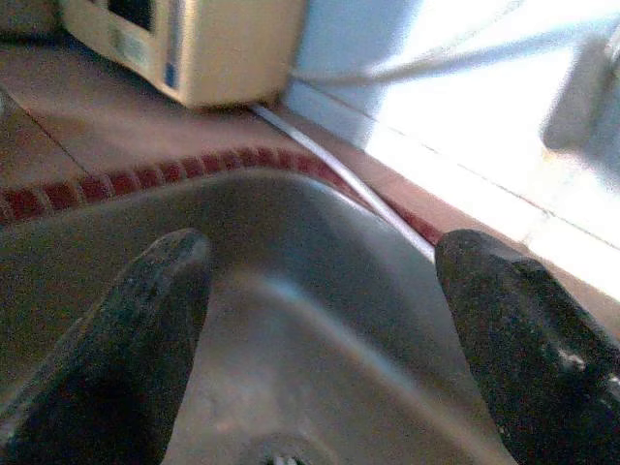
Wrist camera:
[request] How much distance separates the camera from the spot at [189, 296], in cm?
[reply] 8.0cm
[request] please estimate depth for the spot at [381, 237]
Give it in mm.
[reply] 315mm
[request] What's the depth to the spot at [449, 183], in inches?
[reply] 14.2in
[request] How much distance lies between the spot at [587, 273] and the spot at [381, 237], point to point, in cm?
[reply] 16.7cm
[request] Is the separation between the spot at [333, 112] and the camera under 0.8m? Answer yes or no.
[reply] yes
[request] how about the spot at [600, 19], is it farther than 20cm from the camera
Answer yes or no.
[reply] yes
